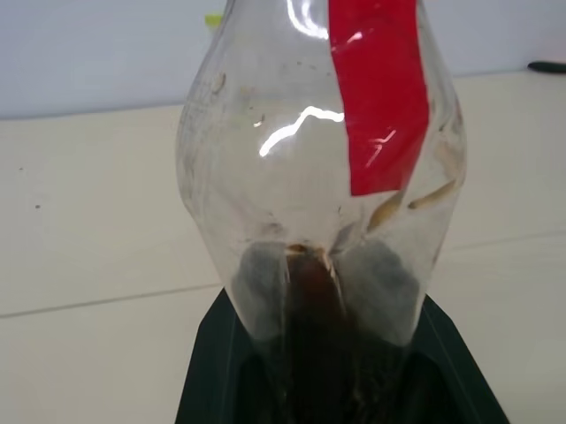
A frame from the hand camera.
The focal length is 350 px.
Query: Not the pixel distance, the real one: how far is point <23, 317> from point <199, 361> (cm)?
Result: That's roughly 20.2 cm.
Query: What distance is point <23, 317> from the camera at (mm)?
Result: The depth is 204 mm.
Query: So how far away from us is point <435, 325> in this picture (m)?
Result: Around 0.072 m.
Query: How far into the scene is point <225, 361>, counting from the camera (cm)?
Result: Roughly 6.3 cm from the viewpoint.
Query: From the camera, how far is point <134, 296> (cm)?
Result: Roughly 21.3 cm from the viewpoint.
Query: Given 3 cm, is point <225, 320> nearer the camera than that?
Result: Nope
